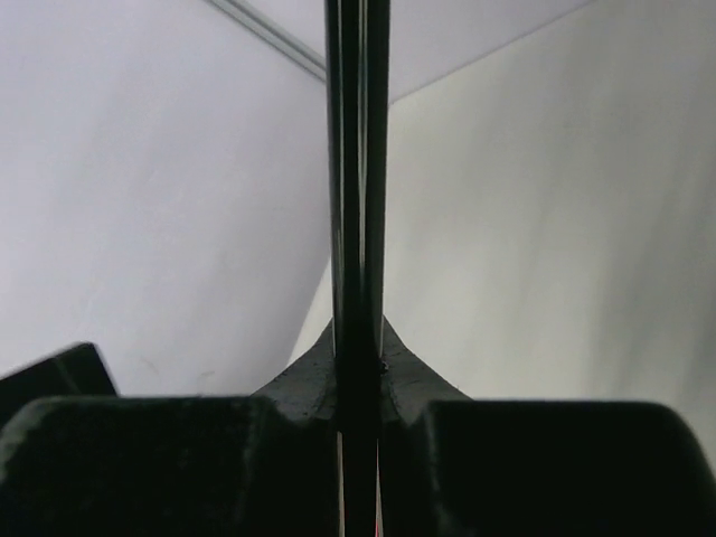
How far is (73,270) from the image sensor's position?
26.15 inches

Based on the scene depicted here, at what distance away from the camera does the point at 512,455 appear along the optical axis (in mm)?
32

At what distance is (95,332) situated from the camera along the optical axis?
2.245 ft

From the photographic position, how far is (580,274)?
380 millimetres

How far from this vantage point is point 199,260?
0.756 metres

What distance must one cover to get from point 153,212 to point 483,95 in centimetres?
54.5

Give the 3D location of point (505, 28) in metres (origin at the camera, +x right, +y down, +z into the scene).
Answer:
(0.192, -0.329, 0.586)

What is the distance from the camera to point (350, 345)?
80 millimetres

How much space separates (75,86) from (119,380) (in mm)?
461

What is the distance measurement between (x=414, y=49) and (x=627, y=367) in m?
0.576

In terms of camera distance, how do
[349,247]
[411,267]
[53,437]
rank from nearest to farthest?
[53,437], [349,247], [411,267]

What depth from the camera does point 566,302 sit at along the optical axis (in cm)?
38.0

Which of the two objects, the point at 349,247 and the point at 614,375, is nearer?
the point at 349,247

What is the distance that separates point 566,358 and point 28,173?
74.1 centimetres

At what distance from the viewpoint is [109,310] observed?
69.2cm

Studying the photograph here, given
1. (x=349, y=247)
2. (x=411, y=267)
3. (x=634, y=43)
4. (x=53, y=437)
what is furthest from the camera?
(x=411, y=267)

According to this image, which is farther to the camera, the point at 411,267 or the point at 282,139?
the point at 282,139

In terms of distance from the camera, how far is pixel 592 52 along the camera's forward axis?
473 millimetres

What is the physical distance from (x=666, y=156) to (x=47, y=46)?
2.616 feet

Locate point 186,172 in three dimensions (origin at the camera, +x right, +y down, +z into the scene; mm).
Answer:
(-299, -167, 737)

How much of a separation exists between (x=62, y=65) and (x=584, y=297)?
76.5cm

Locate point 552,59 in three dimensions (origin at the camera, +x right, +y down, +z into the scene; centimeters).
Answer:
(22.8, -25.6, 52.3)
